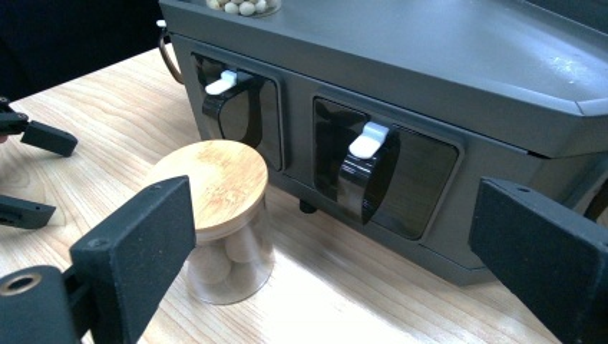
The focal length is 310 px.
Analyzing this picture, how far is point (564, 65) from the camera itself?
15.8 cm

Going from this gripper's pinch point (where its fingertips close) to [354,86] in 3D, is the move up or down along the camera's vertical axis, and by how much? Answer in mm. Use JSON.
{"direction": "up", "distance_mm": 45}

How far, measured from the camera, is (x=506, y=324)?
166 mm

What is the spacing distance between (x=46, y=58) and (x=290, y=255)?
106.4 cm

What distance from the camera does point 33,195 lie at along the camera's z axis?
24.3 cm

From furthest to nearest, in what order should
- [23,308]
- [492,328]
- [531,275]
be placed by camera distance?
1. [492,328]
2. [531,275]
3. [23,308]

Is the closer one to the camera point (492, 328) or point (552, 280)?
point (552, 280)

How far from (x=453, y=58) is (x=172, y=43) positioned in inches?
6.98

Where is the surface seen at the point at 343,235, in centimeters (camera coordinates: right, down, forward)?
(2.7, 4.2, 21.0)

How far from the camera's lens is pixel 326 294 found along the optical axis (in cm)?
18.0

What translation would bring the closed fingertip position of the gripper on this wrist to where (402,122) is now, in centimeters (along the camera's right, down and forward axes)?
(3.4, -2.8, 2.2)

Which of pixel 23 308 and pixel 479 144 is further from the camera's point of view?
pixel 479 144

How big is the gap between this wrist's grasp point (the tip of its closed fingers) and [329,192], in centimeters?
8.0

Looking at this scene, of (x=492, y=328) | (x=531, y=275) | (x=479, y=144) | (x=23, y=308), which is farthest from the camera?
(x=492, y=328)

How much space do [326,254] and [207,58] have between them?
0.143 m

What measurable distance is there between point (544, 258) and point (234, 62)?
16.7cm

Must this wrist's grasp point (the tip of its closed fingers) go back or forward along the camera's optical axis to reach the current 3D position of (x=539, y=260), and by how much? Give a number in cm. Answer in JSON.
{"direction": "back", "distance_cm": 4.1}

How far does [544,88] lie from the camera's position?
5.56 inches

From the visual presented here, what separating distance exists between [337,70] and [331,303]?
0.125m

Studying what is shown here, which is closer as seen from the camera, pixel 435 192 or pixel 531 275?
pixel 531 275

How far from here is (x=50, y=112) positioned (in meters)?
0.334

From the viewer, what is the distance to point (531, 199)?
0.078m

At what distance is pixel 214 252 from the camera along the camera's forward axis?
0.458 feet

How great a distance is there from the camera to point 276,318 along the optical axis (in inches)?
6.71

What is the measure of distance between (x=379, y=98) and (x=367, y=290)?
111 millimetres

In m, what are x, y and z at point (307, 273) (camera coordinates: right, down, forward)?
(0.003, 0.061, 0.191)

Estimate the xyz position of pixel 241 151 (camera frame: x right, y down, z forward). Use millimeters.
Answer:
(-32, -11, 160)
